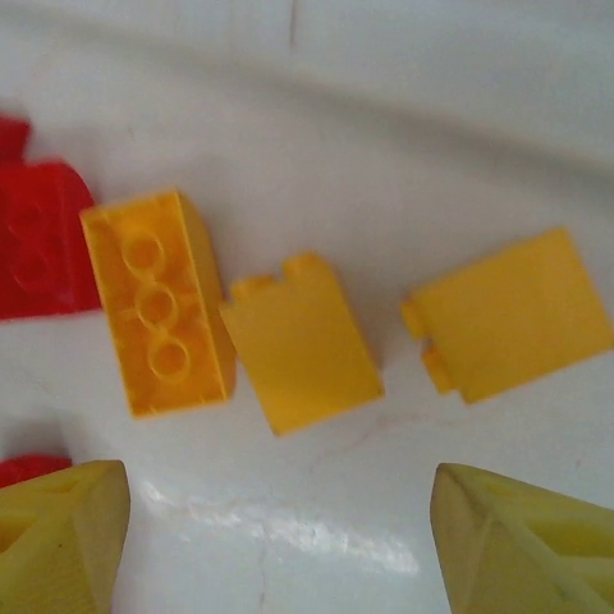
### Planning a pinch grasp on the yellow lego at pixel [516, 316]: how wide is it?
43 mm

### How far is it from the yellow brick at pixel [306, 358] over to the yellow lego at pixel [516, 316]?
52 mm

